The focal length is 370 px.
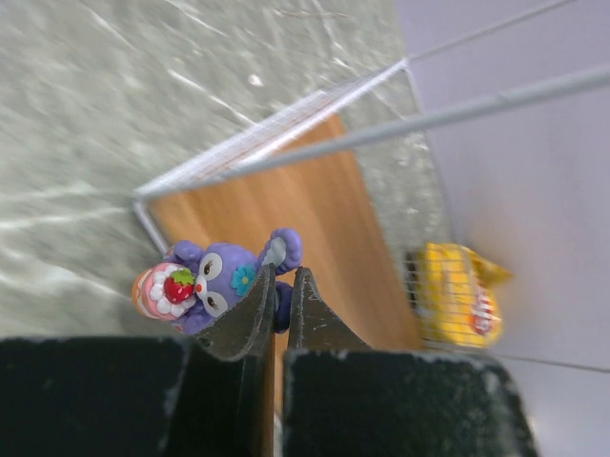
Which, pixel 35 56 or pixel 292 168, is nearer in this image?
pixel 35 56

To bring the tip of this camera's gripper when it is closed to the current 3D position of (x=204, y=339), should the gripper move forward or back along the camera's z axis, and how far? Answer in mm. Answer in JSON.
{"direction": "back", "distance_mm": 73}

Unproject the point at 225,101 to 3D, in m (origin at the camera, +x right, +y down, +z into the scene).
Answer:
(-0.052, -0.086, 0.248)

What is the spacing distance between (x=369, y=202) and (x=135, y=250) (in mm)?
217

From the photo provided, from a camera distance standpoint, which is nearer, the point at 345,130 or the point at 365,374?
the point at 365,374

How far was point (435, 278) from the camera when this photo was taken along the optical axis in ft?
1.34

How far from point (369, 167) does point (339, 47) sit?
11.7cm

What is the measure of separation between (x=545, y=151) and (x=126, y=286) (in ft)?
1.50

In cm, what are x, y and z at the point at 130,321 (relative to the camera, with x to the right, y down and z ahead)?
(-9.1, 4.7, 19.3)

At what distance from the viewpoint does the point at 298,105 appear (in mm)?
303

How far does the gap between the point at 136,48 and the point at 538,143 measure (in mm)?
428

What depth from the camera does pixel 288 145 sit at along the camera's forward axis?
0.27m

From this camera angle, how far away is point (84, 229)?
180 mm

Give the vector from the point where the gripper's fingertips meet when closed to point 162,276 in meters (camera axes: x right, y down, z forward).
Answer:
(-0.057, 0.003, 0.016)

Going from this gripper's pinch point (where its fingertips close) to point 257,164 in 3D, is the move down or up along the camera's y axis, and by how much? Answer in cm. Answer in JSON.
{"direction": "up", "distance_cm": 4.1}

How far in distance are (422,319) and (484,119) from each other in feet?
0.83

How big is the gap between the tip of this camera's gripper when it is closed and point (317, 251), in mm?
141

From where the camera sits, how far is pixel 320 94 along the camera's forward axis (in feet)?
1.07

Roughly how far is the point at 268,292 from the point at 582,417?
629 mm

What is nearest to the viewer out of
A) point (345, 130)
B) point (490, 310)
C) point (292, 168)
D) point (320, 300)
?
point (320, 300)

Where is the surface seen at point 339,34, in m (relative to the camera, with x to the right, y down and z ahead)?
(0.034, -0.186, 0.352)

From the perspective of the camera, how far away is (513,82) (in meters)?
0.42

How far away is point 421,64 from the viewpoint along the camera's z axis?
46.2 centimetres

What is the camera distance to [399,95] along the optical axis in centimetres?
43.8

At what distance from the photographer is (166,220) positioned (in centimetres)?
19.7

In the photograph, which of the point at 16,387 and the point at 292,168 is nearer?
the point at 16,387

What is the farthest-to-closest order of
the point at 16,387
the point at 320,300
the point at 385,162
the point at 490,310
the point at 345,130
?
the point at 490,310 → the point at 385,162 → the point at 345,130 → the point at 320,300 → the point at 16,387
